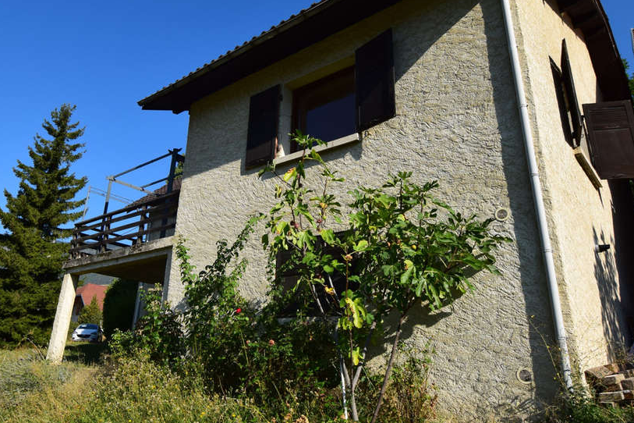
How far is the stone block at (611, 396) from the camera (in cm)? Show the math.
Endpoints: (597, 398), (624, 396)
True span ≈ 20.8 cm
Span in pixels = √((624 - 597)² + (398 - 396)²) = 27 px
Focal length ≈ 460 px
Depth = focal length · true span / span in pixels = 460 · 20.8 / 27 = 354.4 cm
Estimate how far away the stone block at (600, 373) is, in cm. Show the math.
Endpoints: (585, 377), (620, 370)
True span ≈ 29.1 cm
Span in pixels = √((620 - 585)² + (377 - 370)²) = 36 px
Depth = focal length · true span / span in pixels = 460 · 29.1 / 36 = 371.8 cm
